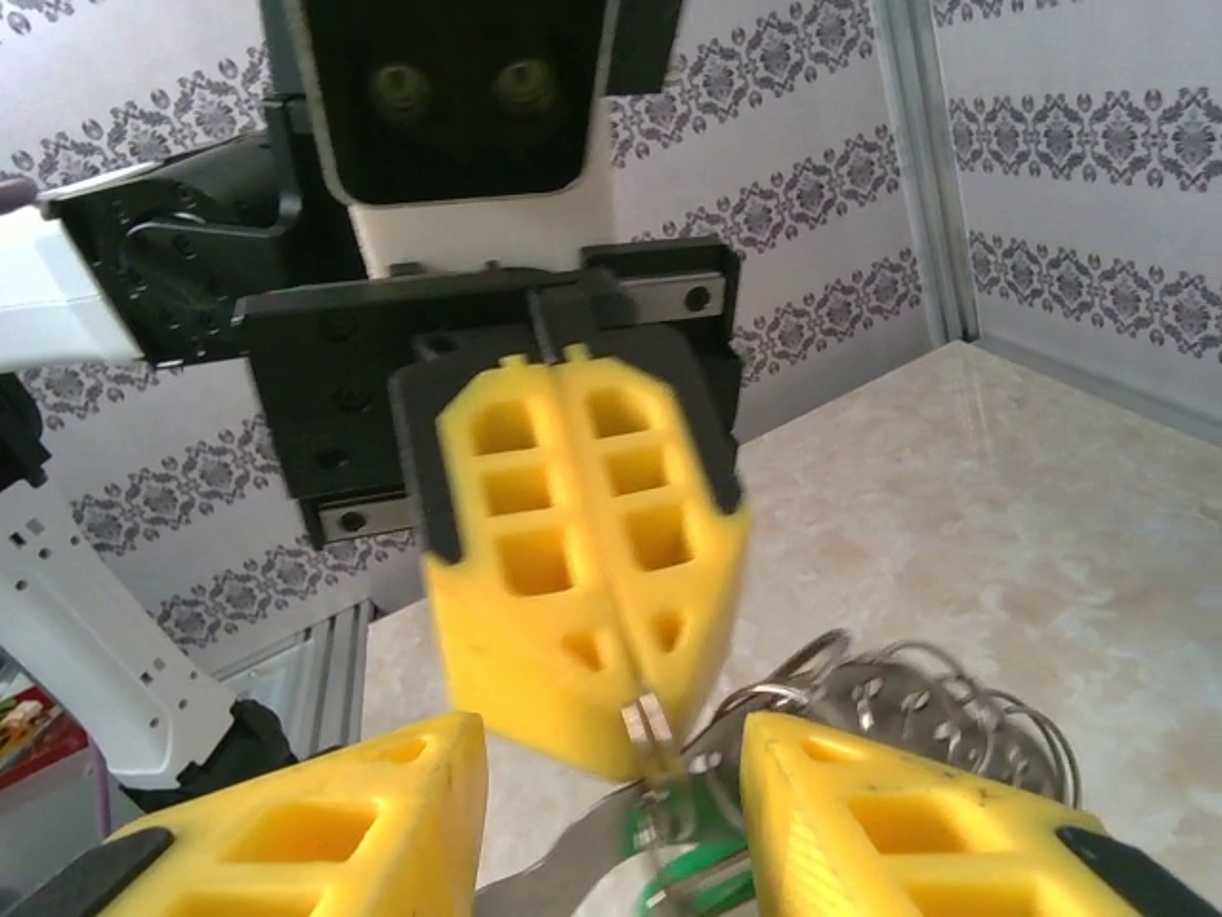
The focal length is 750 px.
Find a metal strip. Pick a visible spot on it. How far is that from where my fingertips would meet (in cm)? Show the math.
Where the fingertips would meet: at (616, 750), depth ≈ 9.3 cm
Metal strip: at (923, 163), depth ≈ 76.4 cm
Ahead = object depth − fingertip depth = 76.4 − 9.3 = 67.1 cm
Right of the fingertips ≈ 31.9 cm
Down from the fingertips ≈ -34.6 cm
Straight-line distance = √(ahead² + right² + down²) = √(67.1² + 31.9² + (-34.6)²) = 82.0 cm
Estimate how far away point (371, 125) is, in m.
0.116
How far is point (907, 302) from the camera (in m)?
0.846
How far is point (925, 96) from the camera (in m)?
0.729
